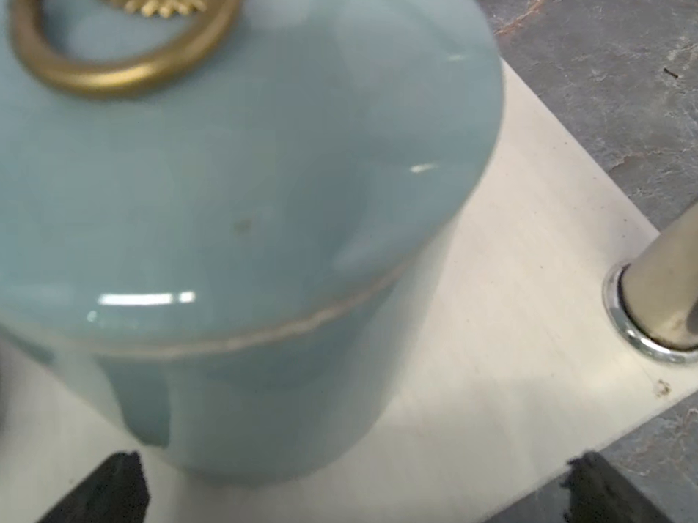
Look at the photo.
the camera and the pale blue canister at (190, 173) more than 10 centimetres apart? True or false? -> False
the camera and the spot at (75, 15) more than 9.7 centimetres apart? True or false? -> False
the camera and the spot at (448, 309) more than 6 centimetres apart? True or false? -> True
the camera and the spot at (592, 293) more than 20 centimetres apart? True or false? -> False
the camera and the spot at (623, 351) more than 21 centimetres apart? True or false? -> False
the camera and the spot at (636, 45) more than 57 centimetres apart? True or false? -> False
